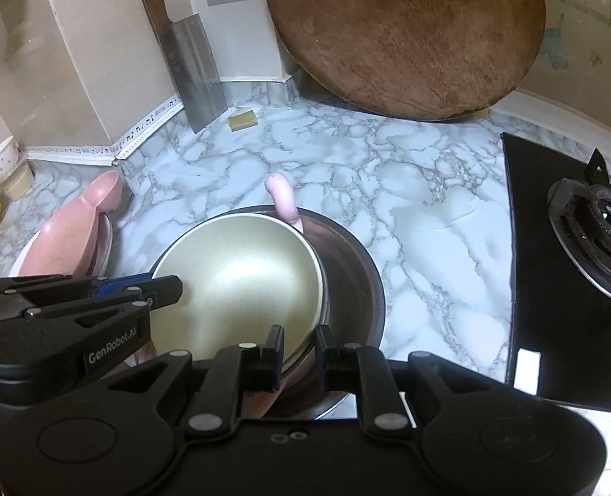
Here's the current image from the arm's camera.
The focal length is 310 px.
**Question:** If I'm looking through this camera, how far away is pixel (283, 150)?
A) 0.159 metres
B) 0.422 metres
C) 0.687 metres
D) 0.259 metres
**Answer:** B) 0.422 metres

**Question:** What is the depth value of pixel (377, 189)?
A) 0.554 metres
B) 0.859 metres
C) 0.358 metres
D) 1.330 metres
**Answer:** C) 0.358 metres

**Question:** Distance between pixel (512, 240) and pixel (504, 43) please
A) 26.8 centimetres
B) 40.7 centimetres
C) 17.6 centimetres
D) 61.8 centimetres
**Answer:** A) 26.8 centimetres

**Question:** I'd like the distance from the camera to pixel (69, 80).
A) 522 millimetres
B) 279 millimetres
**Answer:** B) 279 millimetres

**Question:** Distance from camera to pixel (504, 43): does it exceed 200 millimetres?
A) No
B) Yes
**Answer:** B) Yes

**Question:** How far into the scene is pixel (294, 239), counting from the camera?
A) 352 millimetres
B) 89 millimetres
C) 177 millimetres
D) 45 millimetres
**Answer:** C) 177 millimetres

